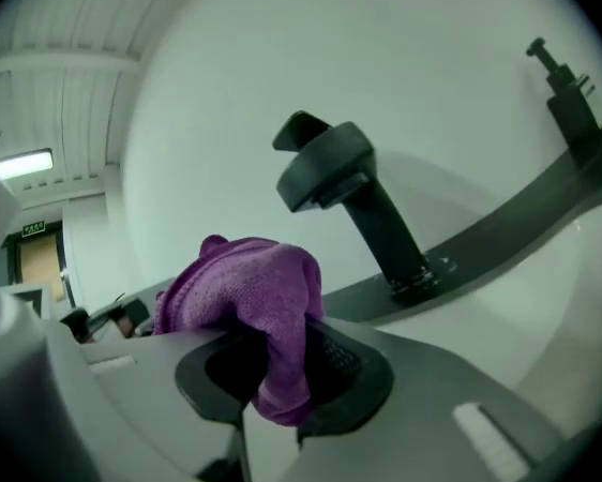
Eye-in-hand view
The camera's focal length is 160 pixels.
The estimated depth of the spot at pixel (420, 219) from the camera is 184 mm.
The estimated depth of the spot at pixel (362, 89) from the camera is 161 mm.
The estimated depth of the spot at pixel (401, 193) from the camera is 186 mm.
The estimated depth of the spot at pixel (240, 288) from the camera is 74 mm.
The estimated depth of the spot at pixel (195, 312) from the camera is 71 mm.
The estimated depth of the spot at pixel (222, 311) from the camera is 74 mm.
